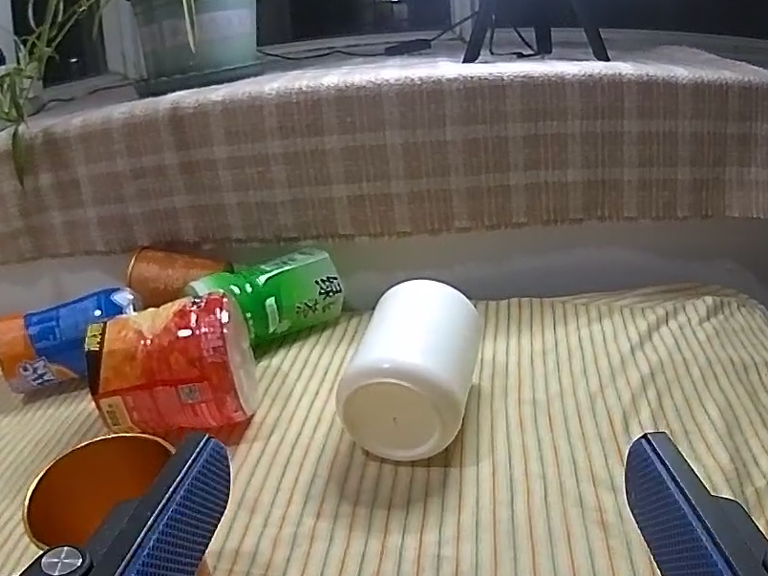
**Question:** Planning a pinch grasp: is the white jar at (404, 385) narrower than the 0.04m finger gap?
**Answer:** No

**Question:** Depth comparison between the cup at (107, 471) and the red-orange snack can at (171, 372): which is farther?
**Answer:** The red-orange snack can

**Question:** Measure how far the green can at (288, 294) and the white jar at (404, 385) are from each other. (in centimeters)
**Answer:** 17.3cm

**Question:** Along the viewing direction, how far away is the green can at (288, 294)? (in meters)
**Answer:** 0.431m

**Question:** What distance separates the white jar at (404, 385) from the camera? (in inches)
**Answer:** 11.5in

